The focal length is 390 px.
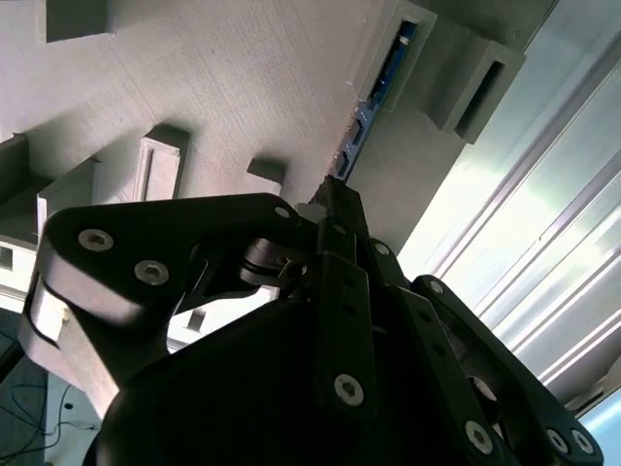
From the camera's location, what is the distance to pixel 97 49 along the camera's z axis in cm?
15.7

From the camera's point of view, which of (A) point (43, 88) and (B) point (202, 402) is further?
(A) point (43, 88)

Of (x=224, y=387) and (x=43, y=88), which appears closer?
(x=224, y=387)

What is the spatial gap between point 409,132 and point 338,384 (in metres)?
0.134

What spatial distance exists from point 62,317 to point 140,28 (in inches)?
4.98

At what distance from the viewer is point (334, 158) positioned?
17.7 centimetres

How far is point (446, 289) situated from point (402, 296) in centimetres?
3.2

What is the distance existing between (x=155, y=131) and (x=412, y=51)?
0.370ft

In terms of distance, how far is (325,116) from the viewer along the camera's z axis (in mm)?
169

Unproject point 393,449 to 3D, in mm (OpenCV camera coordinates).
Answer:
(15, 38, 66)

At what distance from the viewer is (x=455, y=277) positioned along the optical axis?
0.730ft

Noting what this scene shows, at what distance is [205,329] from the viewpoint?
0.836 ft

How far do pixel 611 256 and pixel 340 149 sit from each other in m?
0.167

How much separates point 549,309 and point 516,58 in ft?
0.543

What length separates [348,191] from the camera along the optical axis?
0.153 meters

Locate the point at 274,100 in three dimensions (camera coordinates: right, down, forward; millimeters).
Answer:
(-15, -56, 166)

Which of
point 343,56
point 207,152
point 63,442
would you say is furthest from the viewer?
point 63,442

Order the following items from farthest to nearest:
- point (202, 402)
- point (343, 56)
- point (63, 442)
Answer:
point (63, 442), point (343, 56), point (202, 402)

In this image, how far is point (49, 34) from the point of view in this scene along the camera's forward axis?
0.122m

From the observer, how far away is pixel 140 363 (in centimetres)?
7.0

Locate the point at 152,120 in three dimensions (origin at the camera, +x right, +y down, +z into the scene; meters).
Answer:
(-0.071, -0.049, 0.173)

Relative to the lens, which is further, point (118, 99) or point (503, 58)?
point (118, 99)

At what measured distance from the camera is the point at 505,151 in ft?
0.595
